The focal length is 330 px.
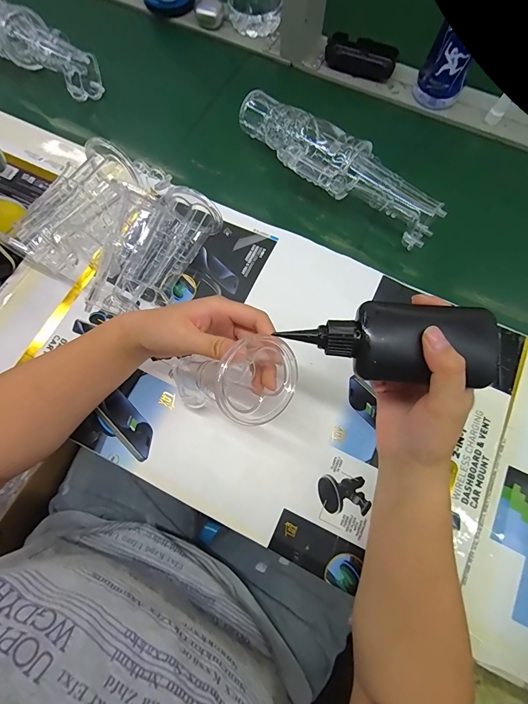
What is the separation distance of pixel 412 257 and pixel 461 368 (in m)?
0.527

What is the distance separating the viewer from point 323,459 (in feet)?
1.158

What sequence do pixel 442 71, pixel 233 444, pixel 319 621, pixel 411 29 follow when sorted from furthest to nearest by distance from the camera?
pixel 411 29 > pixel 442 71 > pixel 319 621 > pixel 233 444

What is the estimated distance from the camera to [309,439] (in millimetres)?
359

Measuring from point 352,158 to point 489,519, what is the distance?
0.425 m

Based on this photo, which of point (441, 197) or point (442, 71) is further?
point (441, 197)

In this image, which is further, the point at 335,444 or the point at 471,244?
the point at 471,244

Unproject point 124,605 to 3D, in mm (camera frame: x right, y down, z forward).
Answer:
(-106, 193, 254)

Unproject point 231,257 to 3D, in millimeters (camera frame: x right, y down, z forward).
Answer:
(-41, -119, 419)

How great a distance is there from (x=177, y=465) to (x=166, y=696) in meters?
0.169

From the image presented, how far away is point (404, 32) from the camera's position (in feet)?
2.488

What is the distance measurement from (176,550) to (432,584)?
0.918 ft

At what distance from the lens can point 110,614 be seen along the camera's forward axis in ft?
0.797

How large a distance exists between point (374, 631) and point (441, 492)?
0.469ft

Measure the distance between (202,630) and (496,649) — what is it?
26.7 centimetres

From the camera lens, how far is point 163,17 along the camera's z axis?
1.829 feet

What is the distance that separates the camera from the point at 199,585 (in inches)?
15.09

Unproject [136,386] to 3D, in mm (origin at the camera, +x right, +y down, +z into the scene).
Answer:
(-142, 38, 371)

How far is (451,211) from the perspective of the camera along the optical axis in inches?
23.75

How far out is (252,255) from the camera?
41.8cm

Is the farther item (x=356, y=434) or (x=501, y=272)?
(x=501, y=272)

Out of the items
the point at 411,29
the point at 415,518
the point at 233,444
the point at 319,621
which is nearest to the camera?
the point at 415,518

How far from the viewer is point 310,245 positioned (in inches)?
16.62
